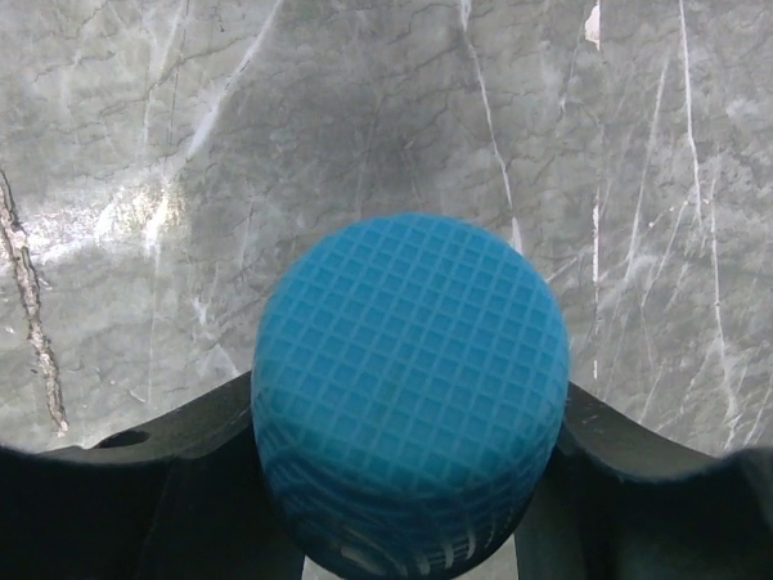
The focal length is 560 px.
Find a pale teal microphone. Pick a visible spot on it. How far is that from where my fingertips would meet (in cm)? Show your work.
Where the fingertips would meet: pixel (416, 340), depth ~ 14.9 cm
Pale teal microphone: pixel (412, 364), depth ~ 8.3 cm
Forward = object depth - fingertip depth = 8.3 - 14.9 = -6.6 cm
Right of the fingertips ~ 0.2 cm
Down from the fingertips ~ -0.4 cm
Straight-line distance = sqrt(forward**2 + right**2 + down**2) = sqrt((-6.6)**2 + 0.2**2 + (-0.4)**2) = 6.6 cm
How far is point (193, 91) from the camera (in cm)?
18.7
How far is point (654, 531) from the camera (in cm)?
5.2
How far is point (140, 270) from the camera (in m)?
0.195
